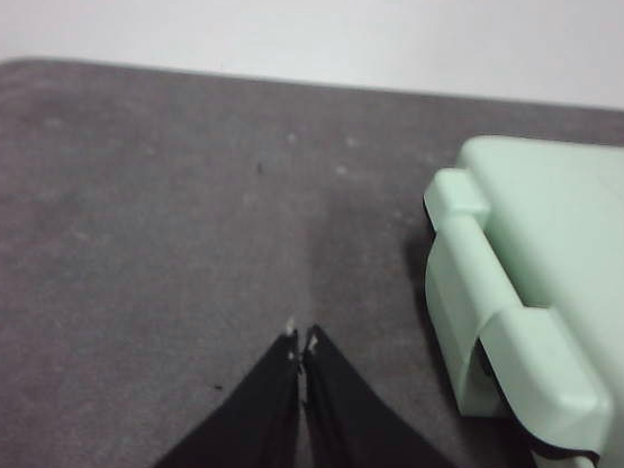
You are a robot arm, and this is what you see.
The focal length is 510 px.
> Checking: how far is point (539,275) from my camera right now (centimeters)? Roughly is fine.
23 cm
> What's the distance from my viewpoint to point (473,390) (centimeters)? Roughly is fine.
25 cm
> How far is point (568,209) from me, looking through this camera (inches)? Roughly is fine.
10 in
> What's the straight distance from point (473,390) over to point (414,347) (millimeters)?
54 mm
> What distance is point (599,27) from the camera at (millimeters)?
671 mm
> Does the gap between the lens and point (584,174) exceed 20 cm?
yes
